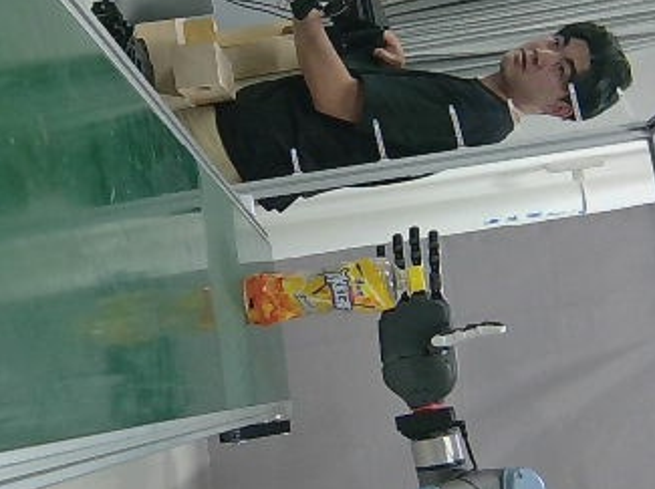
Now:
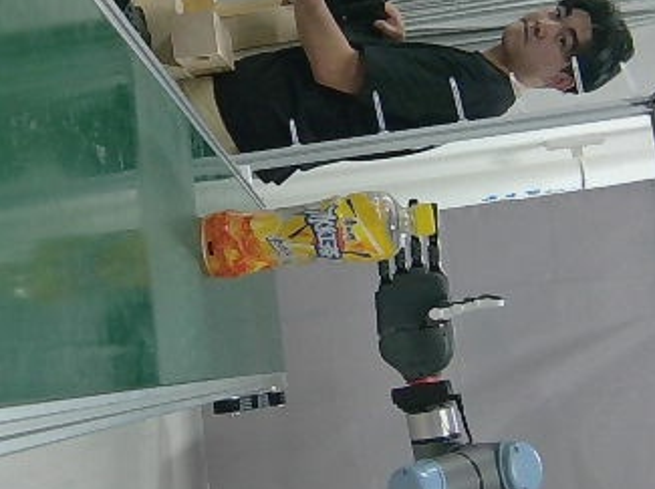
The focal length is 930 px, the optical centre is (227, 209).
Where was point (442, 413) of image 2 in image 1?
[446, 440]
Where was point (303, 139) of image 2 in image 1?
[304, 168]
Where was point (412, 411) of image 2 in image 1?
[415, 438]
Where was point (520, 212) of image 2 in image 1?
[521, 237]
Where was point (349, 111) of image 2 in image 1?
[350, 139]
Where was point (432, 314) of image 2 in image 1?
[434, 341]
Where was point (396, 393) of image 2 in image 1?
[399, 420]
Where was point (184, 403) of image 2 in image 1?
[192, 436]
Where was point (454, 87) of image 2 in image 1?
[453, 114]
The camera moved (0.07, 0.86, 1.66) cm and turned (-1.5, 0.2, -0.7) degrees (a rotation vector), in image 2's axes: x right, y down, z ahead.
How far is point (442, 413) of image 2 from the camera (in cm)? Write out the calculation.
Match in image 1: (446, 440)
Lens distortion: small
Without the rotation = (446, 440) rotated by (1.5, -0.2, 0.7) degrees = (439, 417)
Disparity in y = 417 − 413 = 4 px, too small to triangulate
Depth by eye ≈ 131.6 cm
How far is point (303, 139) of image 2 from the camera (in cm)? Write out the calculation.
Match in image 1: (304, 168)
Lens distortion: small
Without the rotation = (304, 168) rotated by (1.5, -0.2, 0.7) degrees = (301, 145)
Disparity in y = 145 − 139 = 6 px, too small to triangulate
Depth by eye ≈ 189.7 cm
